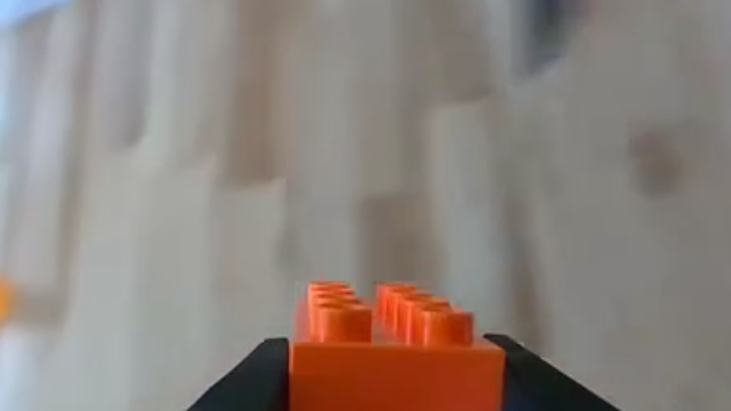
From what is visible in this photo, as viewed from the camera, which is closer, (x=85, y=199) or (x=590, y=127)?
(x=590, y=127)

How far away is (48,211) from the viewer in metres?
0.387

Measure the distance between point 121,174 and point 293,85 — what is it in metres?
0.123

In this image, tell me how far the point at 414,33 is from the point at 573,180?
0.133 meters

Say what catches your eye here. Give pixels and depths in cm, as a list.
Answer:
- orange-red brick (395,381): 8.9 cm

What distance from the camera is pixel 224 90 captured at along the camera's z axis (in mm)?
398

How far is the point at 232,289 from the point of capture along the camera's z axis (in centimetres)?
33.6

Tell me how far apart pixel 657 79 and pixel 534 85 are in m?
0.061

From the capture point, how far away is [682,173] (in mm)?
311

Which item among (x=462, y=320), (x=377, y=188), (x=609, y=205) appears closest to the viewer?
(x=462, y=320)

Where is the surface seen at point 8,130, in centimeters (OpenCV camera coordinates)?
(-25.1, -5.3, 42.6)

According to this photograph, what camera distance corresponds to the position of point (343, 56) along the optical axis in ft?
1.274

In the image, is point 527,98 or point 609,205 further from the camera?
point 527,98

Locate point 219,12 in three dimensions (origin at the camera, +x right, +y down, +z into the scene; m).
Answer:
(-0.100, -0.130, 0.428)

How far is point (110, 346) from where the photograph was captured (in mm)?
336

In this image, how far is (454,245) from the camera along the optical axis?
320mm

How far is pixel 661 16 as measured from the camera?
352mm

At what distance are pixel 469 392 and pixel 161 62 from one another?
0.385m
